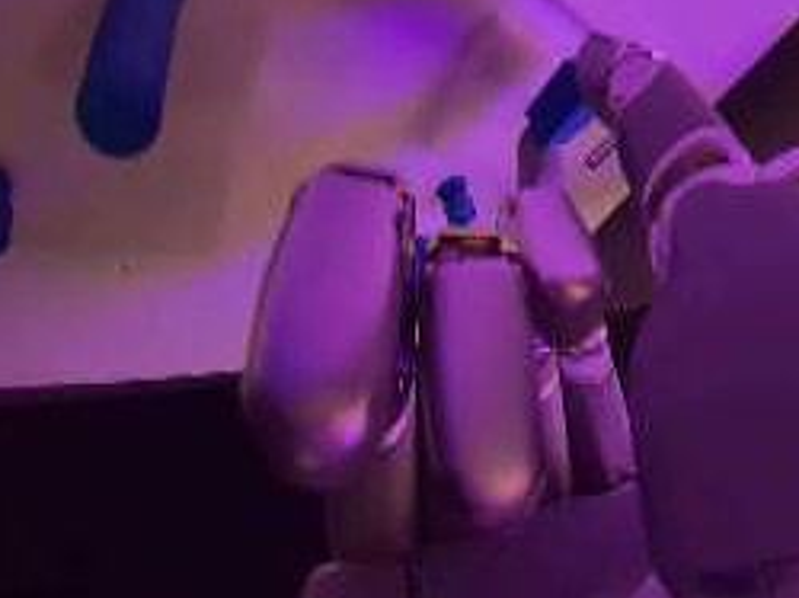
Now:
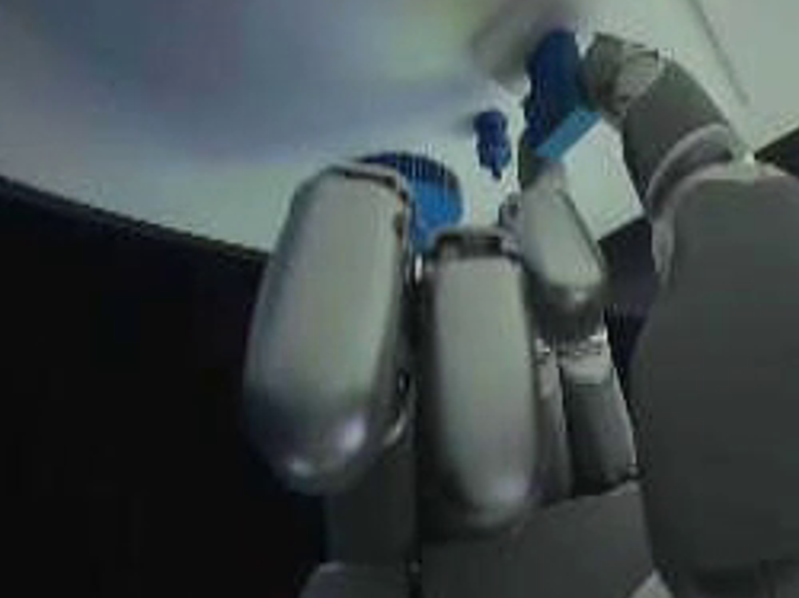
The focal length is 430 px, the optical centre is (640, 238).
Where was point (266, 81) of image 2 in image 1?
[264, 220]
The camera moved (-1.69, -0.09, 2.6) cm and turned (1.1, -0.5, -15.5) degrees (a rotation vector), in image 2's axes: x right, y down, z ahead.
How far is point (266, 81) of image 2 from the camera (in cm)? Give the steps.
Same point in image 1: (264, 220)
Lens distortion: too large to triangulate
Estimated depth: about 10.5 cm
